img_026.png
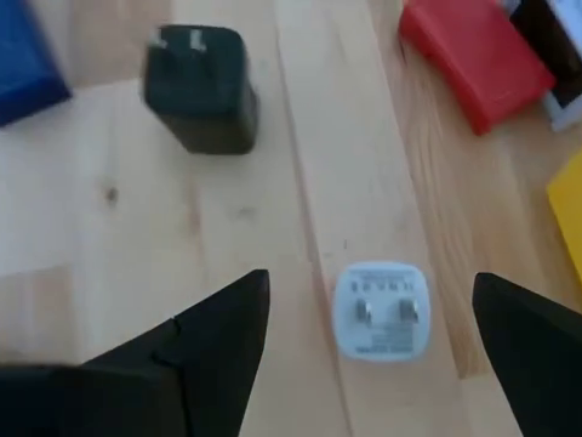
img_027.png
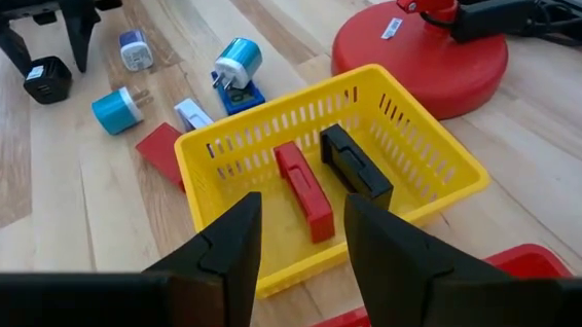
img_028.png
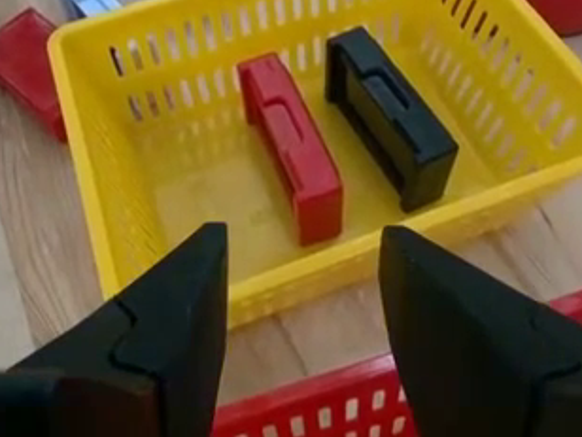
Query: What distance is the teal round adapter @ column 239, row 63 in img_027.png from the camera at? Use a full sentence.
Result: From where the picture was taken, the teal round adapter @ column 239, row 63 in img_027.png is about 288mm away.
